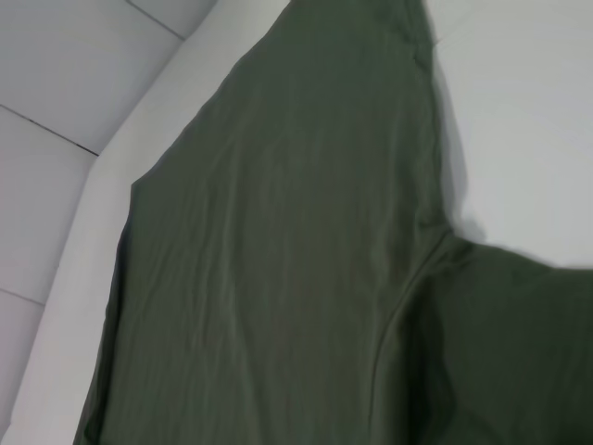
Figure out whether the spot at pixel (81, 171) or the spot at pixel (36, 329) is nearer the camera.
the spot at pixel (36, 329)
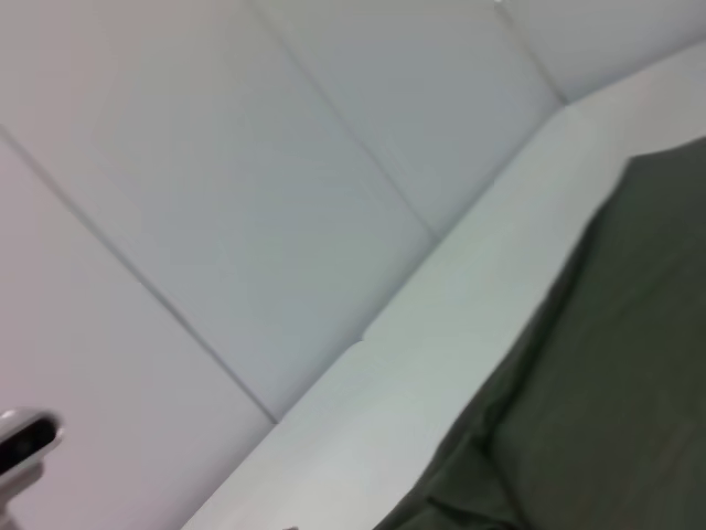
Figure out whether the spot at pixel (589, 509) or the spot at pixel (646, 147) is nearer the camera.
the spot at pixel (589, 509)
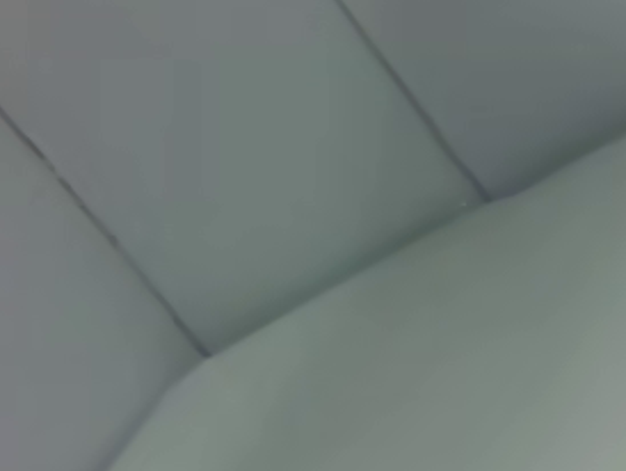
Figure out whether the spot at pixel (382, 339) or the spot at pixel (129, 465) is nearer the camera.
the spot at pixel (382, 339)
